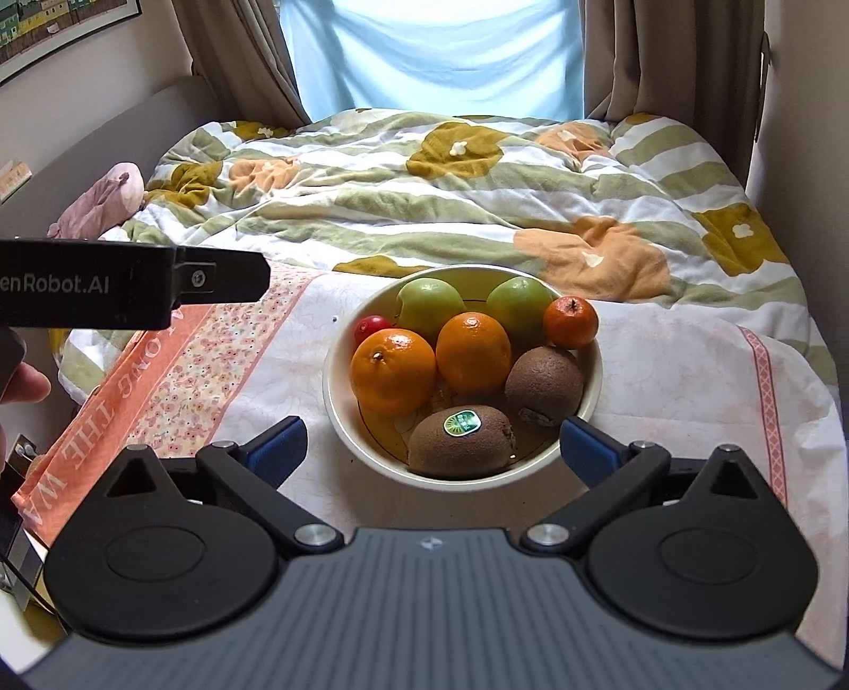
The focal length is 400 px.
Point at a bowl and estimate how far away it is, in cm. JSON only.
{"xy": [339, 424], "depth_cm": 25.1}
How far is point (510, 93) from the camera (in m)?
1.250
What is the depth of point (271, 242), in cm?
85.5
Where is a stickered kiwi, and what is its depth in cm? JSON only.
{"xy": [460, 443], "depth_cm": 22.3}
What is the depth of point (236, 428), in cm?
29.7
